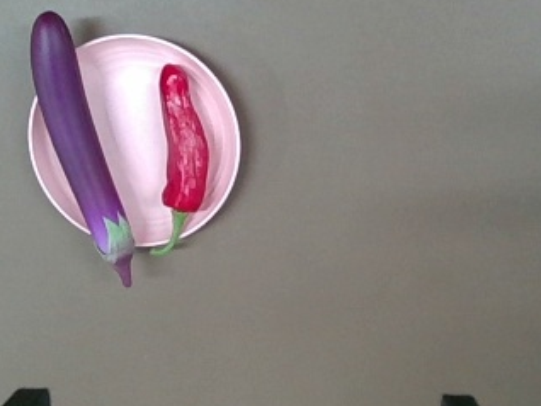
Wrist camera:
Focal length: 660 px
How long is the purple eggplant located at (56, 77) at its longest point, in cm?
About 23.0 centimetres.
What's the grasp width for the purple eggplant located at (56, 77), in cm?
About 3.6 centimetres.
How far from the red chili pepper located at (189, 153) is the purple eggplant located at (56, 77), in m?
About 0.129 metres.
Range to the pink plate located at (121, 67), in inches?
About 24.0 inches.
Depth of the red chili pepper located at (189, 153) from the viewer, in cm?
About 59.0 centimetres.
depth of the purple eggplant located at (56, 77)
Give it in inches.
About 21.7 inches.
